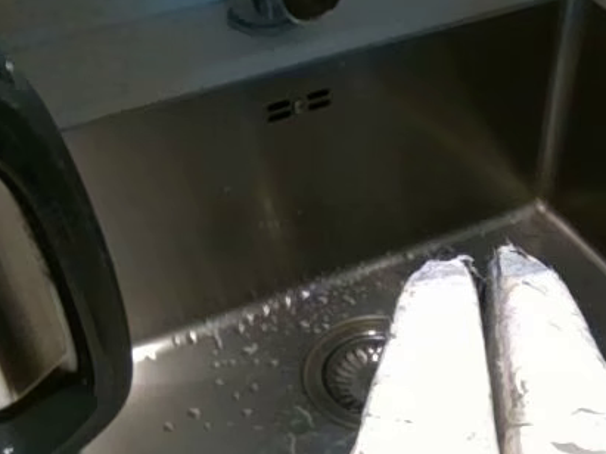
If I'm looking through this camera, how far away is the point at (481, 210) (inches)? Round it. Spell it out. thirty-three inches
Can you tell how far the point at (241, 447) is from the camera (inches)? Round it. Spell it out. twenty-seven inches
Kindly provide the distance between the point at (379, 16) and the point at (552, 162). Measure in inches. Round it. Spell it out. nine inches
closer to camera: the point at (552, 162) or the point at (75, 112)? the point at (75, 112)
